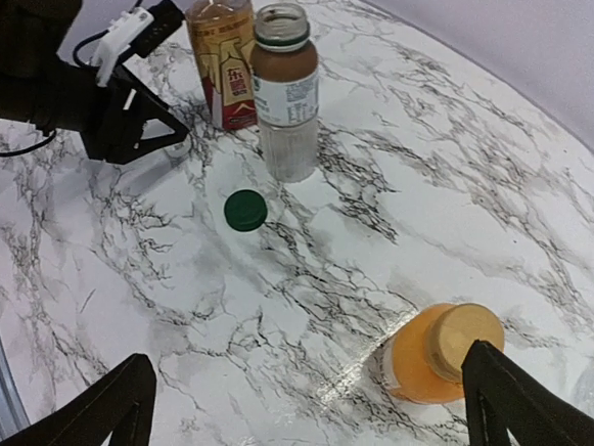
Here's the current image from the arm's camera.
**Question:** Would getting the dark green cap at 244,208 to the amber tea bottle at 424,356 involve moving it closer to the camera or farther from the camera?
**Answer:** Closer.

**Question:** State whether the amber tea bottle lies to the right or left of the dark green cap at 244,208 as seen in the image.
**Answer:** Right.

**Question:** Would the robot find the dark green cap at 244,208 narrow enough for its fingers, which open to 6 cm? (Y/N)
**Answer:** Y.

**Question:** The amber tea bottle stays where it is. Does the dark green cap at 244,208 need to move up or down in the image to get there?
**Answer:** Down.

